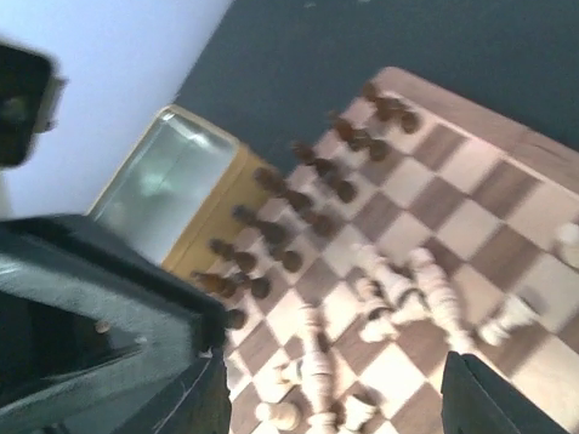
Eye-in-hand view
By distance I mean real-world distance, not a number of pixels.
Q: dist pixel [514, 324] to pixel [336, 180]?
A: 15.3 centimetres
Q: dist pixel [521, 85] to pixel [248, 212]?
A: 21.1 centimetres
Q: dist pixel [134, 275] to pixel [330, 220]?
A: 20.4 centimetres
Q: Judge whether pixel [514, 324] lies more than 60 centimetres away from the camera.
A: no
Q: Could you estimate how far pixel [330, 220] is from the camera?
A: 34.1 centimetres
